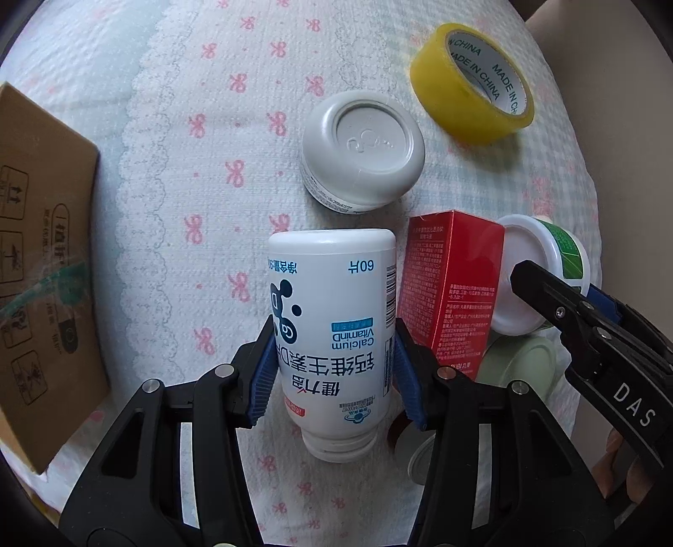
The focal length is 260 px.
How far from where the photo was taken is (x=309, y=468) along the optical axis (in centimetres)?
13.1

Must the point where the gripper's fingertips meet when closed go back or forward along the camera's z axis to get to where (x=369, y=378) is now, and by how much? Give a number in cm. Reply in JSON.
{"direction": "back", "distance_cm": 4.6}

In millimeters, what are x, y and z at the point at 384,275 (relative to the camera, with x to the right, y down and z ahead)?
(16, 6, 84)

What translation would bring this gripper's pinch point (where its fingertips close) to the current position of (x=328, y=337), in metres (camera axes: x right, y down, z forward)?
(-0.002, -0.010, -0.051)

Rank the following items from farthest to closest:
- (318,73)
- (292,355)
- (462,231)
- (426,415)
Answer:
(318,73) > (462,231) > (292,355) > (426,415)

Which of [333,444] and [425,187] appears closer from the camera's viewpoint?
[333,444]

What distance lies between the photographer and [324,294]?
0.078m

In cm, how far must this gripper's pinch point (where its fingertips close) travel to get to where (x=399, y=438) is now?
9.1

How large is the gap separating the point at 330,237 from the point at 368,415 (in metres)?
0.070

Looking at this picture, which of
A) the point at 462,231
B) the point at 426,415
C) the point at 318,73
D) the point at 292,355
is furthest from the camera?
the point at 318,73

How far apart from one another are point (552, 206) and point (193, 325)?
11.57 inches

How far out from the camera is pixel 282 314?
0.279ft

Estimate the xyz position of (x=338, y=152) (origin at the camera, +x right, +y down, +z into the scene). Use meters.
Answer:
(0.001, -0.040, 0.092)

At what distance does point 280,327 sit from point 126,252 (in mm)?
105

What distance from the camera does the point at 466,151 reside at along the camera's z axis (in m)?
0.154

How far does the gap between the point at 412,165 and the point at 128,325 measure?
171mm

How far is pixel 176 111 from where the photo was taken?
0.112 meters

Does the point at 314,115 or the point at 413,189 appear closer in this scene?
the point at 314,115

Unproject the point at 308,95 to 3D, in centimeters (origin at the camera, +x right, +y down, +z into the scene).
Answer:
(-1.6, -9.5, 13.0)

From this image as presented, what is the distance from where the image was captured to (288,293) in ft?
0.269

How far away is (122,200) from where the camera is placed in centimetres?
10.9

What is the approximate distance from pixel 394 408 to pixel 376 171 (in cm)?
14.2

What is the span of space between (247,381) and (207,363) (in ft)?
0.221

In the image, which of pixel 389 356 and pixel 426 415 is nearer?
pixel 426 415

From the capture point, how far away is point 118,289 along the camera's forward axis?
10.9 centimetres

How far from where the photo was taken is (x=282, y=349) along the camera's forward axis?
0.089 metres

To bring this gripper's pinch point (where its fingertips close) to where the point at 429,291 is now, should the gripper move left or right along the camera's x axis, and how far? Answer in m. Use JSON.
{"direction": "right", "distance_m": 0.044}
